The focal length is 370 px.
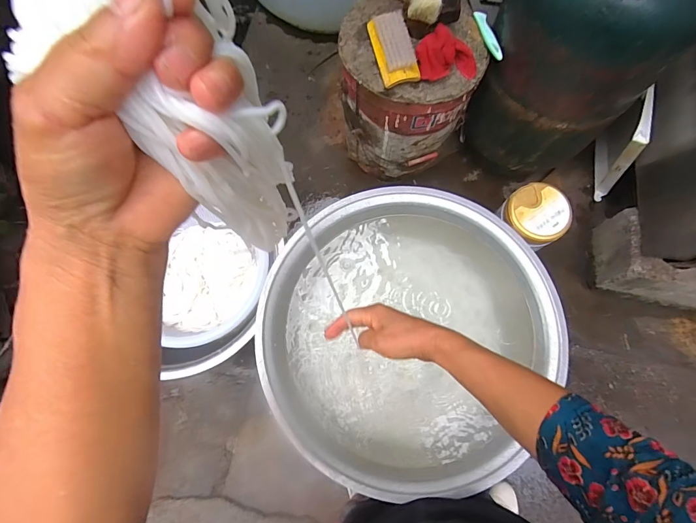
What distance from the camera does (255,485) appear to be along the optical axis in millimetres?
1045

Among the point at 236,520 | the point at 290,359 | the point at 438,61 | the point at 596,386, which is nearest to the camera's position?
the point at 438,61

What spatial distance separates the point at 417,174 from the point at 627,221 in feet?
1.438

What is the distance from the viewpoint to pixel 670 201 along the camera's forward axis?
2.114 ft

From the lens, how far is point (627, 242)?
0.723 m

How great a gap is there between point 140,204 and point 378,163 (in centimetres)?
71.9

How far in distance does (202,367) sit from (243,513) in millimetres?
611

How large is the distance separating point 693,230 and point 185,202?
2.695 feet

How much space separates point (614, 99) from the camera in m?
0.592

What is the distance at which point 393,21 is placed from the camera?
0.598 m

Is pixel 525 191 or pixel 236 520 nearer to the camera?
pixel 525 191

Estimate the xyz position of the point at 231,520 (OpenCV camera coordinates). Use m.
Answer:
(-0.314, 0.697, 1.000)

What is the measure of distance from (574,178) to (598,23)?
448 millimetres

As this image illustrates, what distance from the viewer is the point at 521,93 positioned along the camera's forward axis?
25.43 inches

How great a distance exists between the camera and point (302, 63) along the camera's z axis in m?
0.954

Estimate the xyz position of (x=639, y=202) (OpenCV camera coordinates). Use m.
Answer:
(0.552, -0.111, 0.703)

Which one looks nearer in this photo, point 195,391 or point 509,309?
point 509,309

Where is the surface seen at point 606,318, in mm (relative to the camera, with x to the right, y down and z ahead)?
(563, 123, 808)

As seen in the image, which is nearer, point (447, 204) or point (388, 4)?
point (388, 4)

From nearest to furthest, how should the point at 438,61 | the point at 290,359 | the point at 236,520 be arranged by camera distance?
1. the point at 438,61
2. the point at 290,359
3. the point at 236,520

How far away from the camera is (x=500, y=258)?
75.3cm

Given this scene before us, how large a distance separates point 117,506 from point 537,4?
28.00 inches

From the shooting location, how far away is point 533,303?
0.723m
